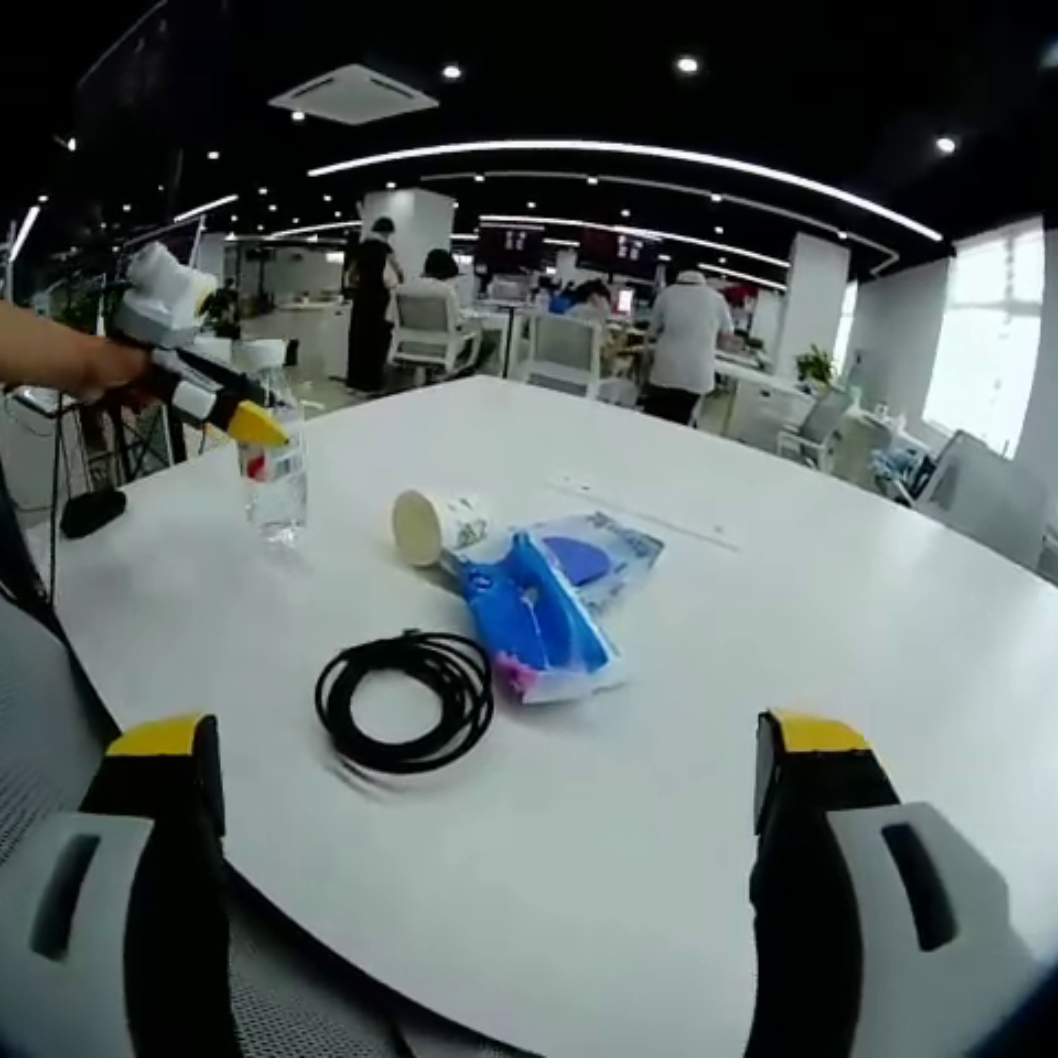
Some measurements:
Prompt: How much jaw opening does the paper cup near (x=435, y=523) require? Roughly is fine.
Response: 56 millimeters

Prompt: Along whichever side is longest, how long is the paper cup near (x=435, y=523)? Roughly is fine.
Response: 91 millimeters

